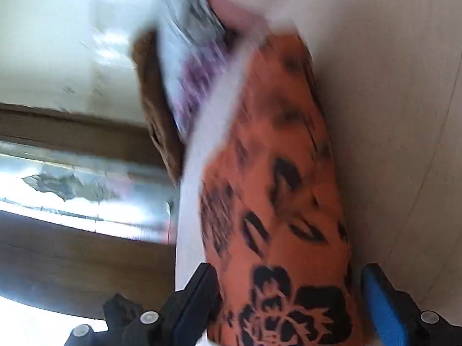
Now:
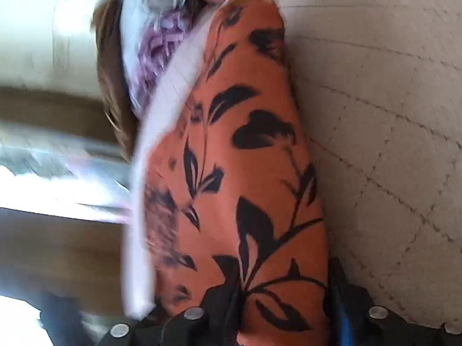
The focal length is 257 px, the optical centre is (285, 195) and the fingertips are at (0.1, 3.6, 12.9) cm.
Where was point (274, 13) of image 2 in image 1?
[298, 40]
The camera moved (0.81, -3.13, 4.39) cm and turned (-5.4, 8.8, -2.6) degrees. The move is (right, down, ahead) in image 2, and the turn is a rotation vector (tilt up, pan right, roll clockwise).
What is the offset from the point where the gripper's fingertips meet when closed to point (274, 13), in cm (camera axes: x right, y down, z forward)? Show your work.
Same point in image 1: (298, 40)
Lens distortion: too large to triangulate
Depth ~ 14.4 cm
Right of the camera ~ -0.8 cm
Down from the camera ~ -12.6 cm
From the fingertips = (right, down, depth) - fingertips = (-0.8, -12.6, 14.4) - (0.1, 3.6, 12.9) = (-0.9, -16.2, 1.5) cm
Between the fingers? no
